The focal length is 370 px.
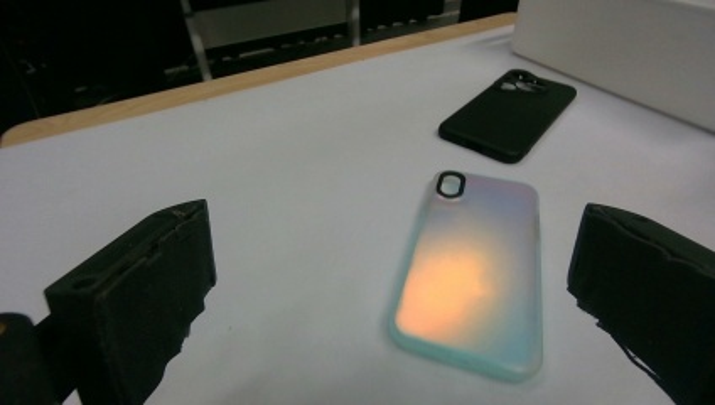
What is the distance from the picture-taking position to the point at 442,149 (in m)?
0.315

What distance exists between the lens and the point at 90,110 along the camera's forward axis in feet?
1.375

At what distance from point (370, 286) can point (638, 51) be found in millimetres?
351

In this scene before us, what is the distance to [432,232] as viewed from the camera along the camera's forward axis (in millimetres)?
245

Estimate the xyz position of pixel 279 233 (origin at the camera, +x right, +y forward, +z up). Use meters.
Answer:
(-0.052, 0.245, -0.021)

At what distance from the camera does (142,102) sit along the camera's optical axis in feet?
1.419

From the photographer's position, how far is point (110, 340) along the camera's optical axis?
5.7 cm

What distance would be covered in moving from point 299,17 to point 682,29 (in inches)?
64.06

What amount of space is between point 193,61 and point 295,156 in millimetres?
1585

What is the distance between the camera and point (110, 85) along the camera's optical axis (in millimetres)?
1613

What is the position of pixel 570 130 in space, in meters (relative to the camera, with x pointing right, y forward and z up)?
(0.196, 0.335, 0.066)

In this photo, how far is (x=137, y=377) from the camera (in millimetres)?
63

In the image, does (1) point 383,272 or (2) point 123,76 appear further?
(2) point 123,76

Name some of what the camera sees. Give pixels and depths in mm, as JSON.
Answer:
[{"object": "case", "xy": [467, 279], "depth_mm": 216}]

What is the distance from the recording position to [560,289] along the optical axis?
0.210 metres

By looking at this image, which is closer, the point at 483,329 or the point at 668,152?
the point at 483,329

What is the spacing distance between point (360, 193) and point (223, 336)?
13.5cm

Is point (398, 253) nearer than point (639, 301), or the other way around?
point (639, 301)
